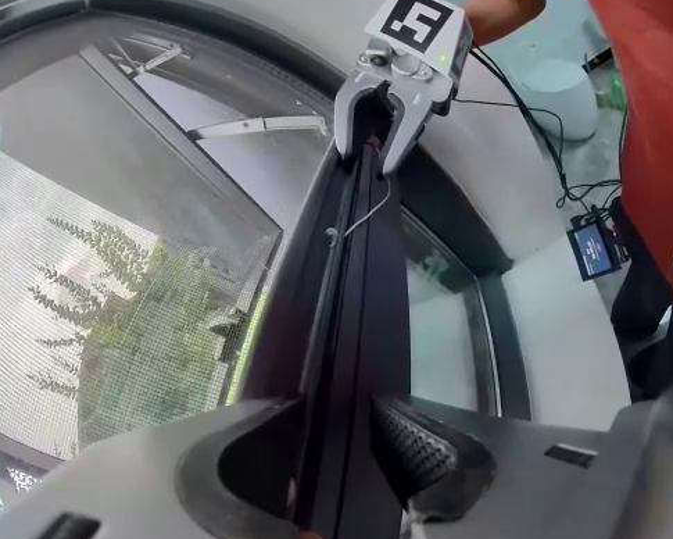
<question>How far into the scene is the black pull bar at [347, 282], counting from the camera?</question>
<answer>13.3 centimetres</answer>
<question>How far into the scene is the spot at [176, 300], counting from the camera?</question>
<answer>35.9 centimetres</answer>
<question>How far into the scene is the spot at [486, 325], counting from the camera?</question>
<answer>59.7 centimetres</answer>
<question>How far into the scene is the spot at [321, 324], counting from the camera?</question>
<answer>11.5 centimetres</answer>
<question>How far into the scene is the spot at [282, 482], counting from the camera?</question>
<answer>6.3 centimetres</answer>
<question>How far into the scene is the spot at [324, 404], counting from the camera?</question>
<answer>9.8 centimetres</answer>
